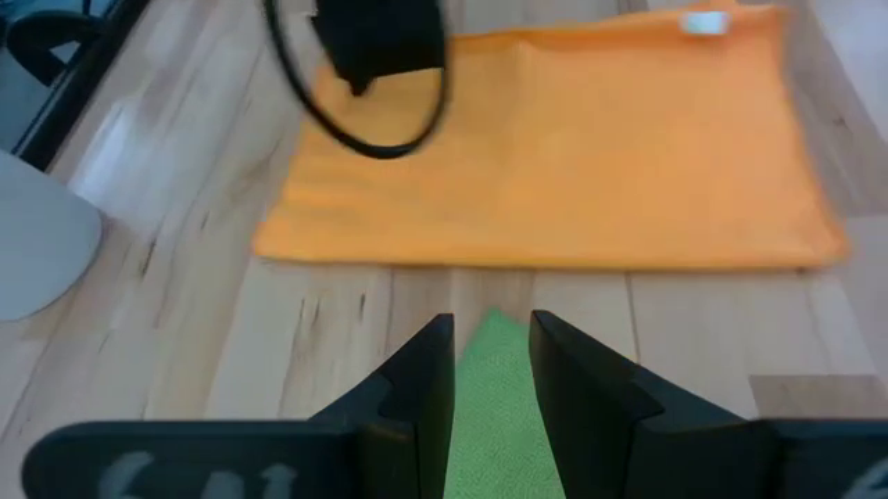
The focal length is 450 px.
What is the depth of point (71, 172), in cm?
36.9
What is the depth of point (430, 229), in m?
0.259
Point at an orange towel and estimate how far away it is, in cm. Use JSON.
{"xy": [615, 157], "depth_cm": 25.6}
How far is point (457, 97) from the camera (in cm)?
30.6
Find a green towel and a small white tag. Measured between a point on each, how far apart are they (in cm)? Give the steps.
Green towel: at (501, 465), depth ≈ 19.1 cm
Small white tag: at (701, 22), depth ≈ 27.9 cm
Gap in the image plane ≈ 27.2 cm
Depth gap = 27.9 - 19.1 = 8.8 cm
Straight-line distance = √(gap in the image plane² + depth gap²) = √(27.2² + 8.8²) = 28.6 cm
